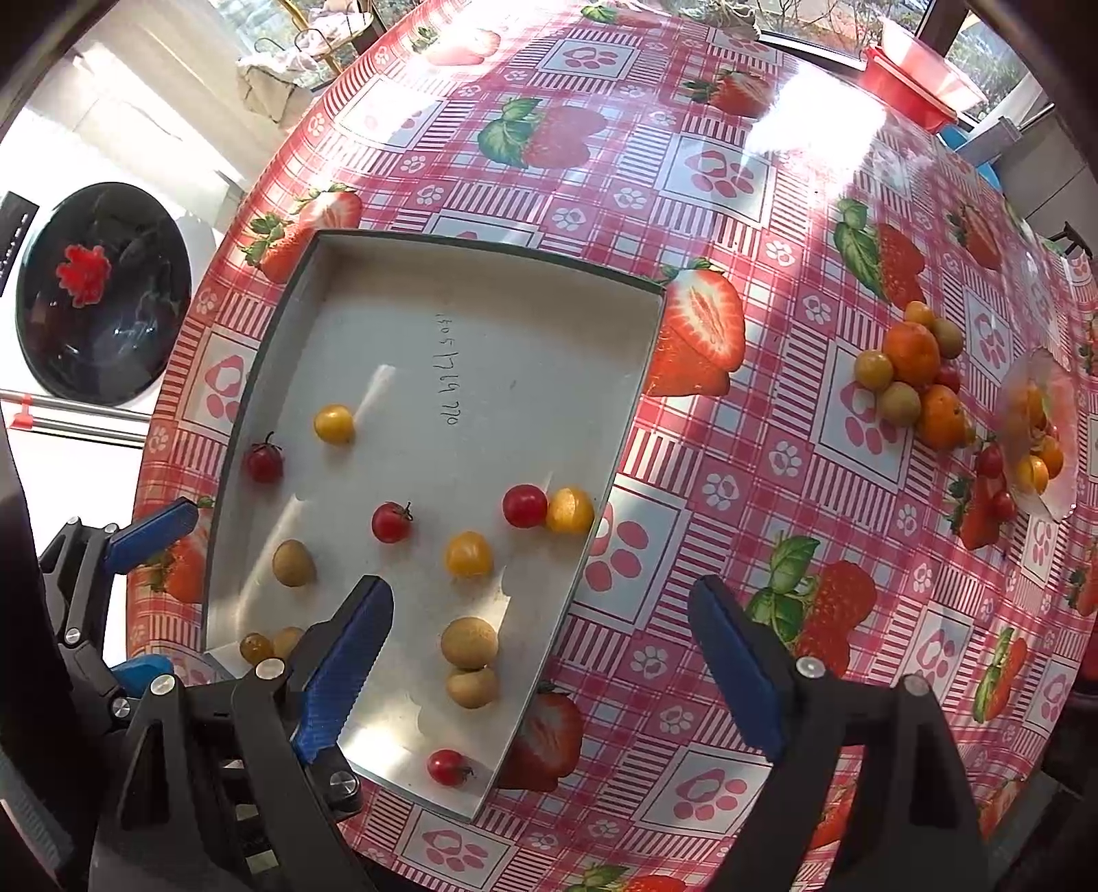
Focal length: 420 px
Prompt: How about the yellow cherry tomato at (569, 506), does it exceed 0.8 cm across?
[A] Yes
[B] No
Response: [A] Yes

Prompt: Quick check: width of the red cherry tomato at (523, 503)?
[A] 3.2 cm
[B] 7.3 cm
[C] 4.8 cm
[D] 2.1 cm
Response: [D] 2.1 cm

